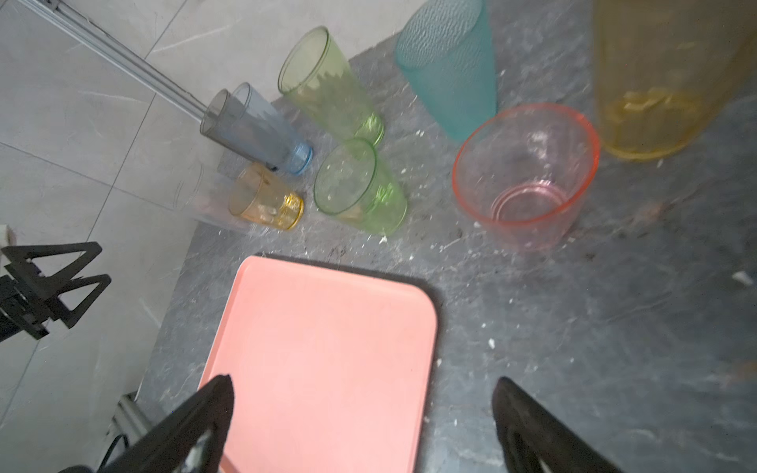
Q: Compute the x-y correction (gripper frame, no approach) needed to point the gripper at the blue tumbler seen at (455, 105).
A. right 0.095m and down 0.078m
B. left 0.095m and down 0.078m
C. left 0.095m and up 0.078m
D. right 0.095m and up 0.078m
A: D.
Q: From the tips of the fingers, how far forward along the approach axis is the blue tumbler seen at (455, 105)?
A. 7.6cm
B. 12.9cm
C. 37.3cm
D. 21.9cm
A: D.
